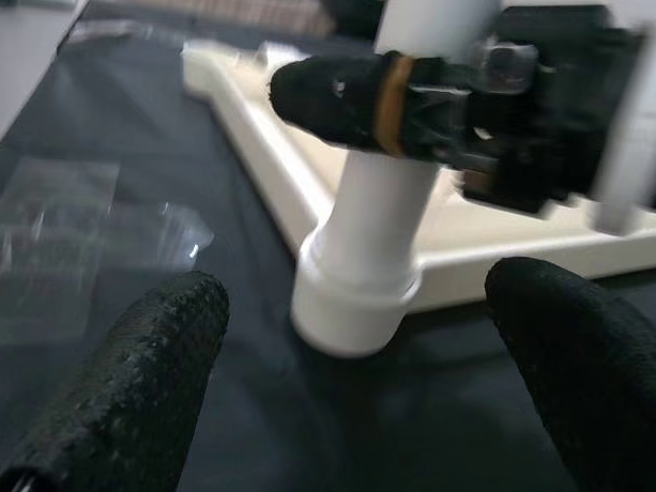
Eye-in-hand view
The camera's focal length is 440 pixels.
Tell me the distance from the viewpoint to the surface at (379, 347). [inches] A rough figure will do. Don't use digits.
eight inches
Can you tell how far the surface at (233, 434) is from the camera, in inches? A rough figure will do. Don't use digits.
six inches
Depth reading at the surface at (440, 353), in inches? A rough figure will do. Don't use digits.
nine inches
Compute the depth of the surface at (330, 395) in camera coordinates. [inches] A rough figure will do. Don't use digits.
seven inches
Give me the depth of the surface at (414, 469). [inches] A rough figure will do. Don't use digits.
seven inches
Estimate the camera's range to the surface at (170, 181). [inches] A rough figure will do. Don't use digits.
twelve inches
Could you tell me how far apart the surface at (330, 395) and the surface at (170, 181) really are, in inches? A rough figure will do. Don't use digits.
seven inches
